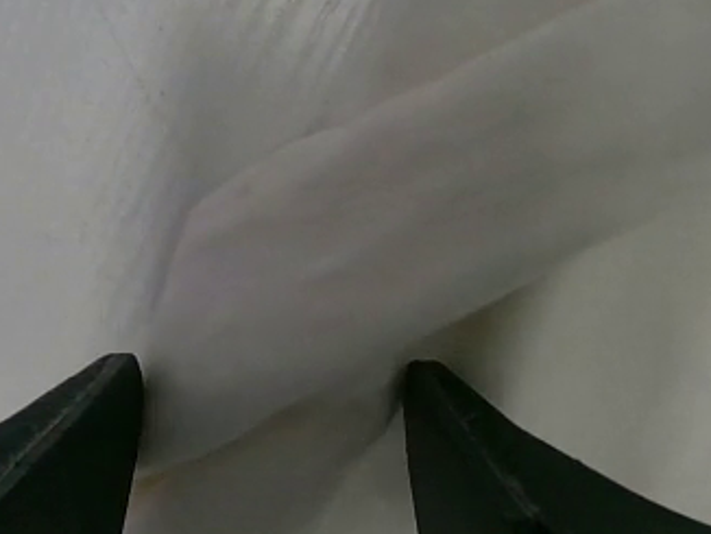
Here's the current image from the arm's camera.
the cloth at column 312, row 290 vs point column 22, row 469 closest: point column 22, row 469
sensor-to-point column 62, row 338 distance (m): 0.158
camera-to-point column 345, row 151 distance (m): 0.139
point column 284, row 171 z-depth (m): 0.142
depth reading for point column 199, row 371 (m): 0.153
